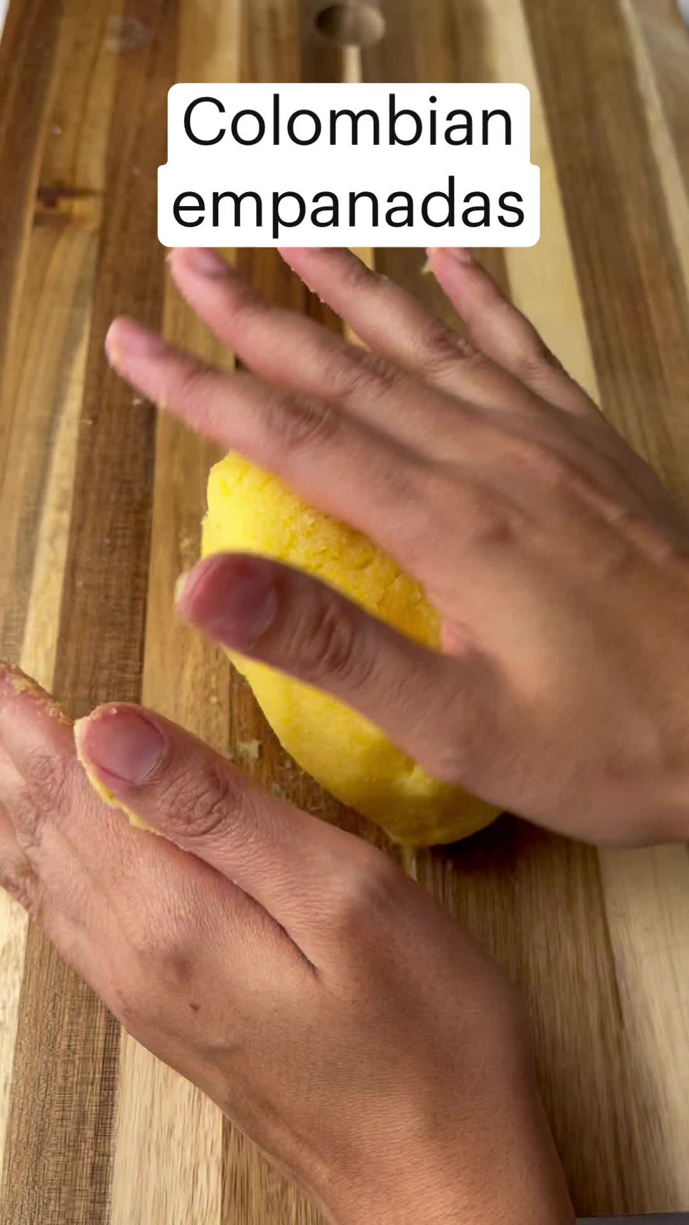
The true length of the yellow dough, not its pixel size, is 98 mm.
